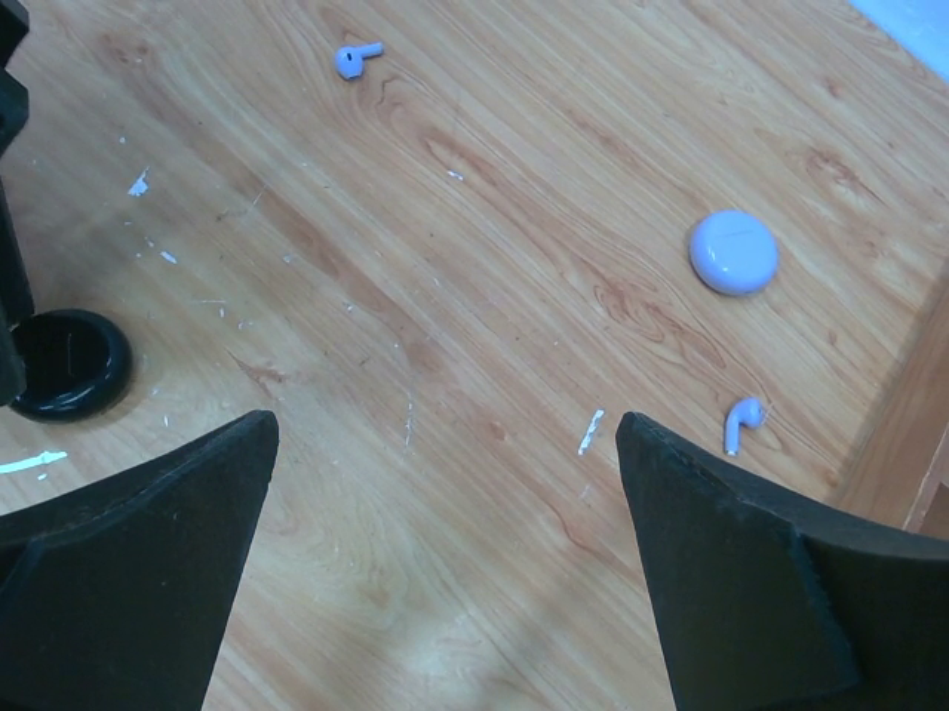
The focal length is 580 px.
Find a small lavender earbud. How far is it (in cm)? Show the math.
Pixel: (746, 414)
Endpoints: (725, 443), (759, 401)
Apparent size = √((759 - 725)² + (443 - 401)²) = 54 px
Real size ≈ 2.8 cm
Depth = focal length × real size / apparent size = 580 × 2.8 / 54 = 30.1 cm
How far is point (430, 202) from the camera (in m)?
0.310
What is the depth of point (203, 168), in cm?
29.1
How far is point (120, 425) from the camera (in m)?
0.245
